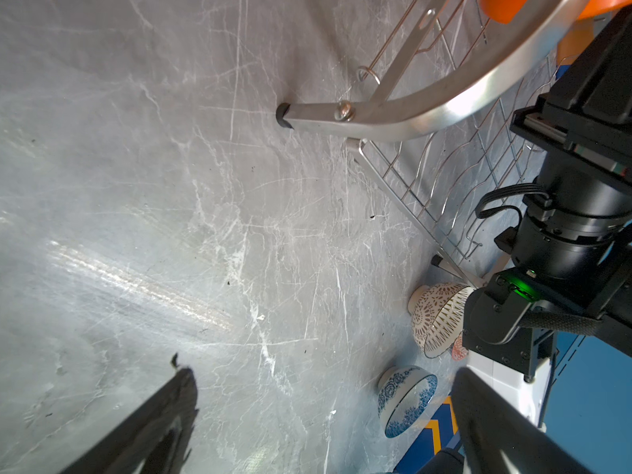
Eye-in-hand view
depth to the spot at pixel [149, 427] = 7.0cm
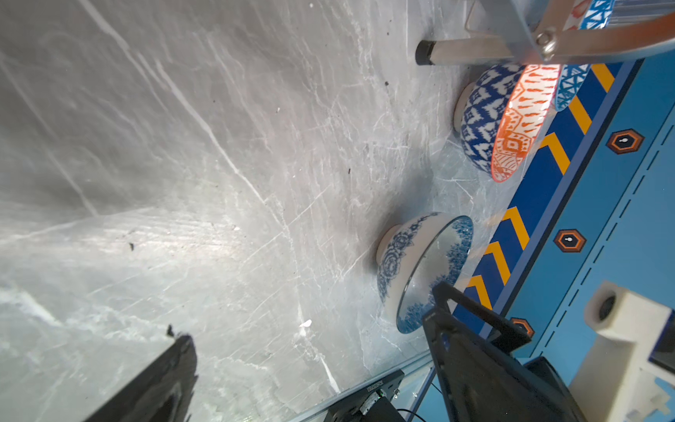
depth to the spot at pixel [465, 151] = 26.2cm
